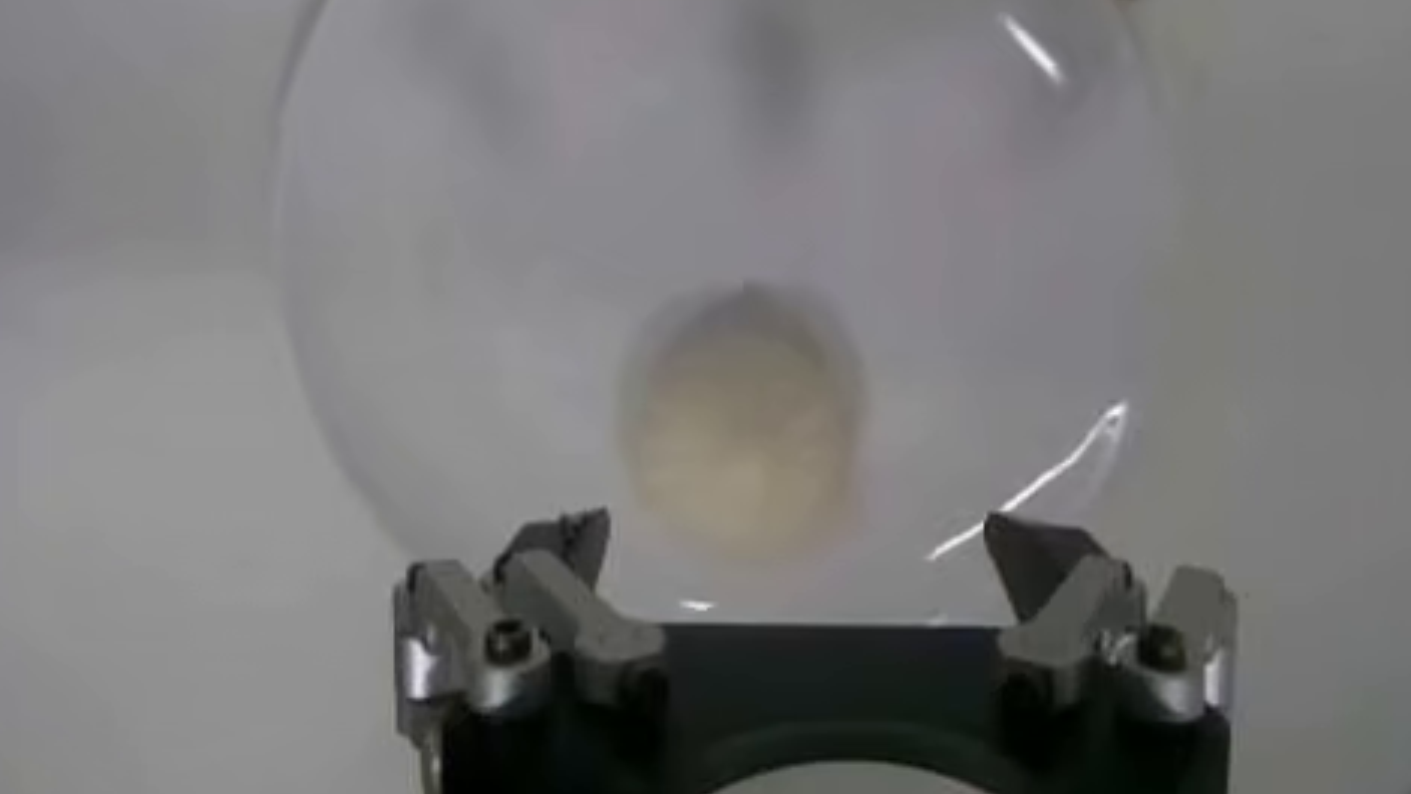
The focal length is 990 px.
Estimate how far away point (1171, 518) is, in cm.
40.1
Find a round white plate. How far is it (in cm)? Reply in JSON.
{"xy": [446, 133], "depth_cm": 34.5}
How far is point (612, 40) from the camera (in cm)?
35.6
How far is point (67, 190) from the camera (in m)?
0.34
